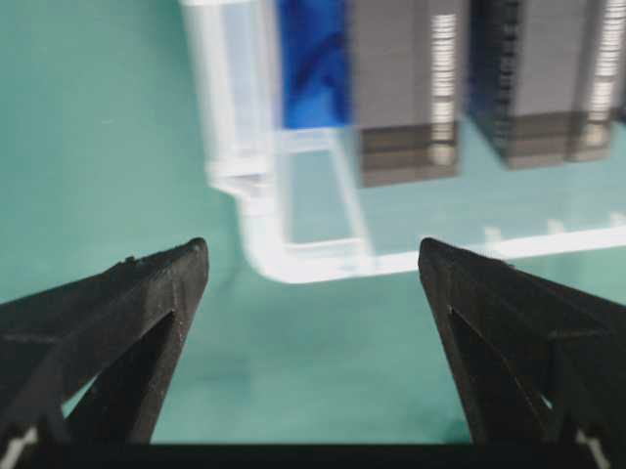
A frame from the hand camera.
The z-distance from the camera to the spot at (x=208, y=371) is 21.1in.
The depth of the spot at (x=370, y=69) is 11.8in.
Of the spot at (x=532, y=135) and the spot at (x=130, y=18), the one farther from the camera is the spot at (x=130, y=18).
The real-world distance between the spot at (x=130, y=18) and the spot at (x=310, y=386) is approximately 13.3in.
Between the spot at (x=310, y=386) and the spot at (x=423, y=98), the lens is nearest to the spot at (x=423, y=98).
